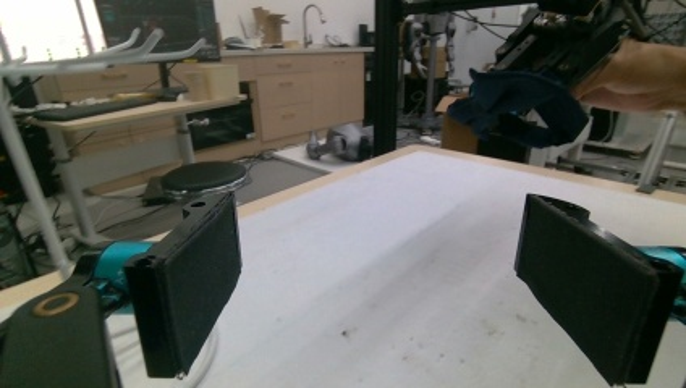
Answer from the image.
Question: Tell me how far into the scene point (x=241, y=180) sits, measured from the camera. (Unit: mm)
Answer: 1289 mm.

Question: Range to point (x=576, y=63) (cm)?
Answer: 26.4 cm or so.

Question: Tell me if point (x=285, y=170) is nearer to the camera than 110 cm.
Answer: no

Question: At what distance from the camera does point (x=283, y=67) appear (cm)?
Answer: Somewhere near 296.2 cm.

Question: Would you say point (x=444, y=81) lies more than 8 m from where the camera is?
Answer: no

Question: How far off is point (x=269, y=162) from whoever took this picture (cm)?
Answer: 282.2 cm or so.

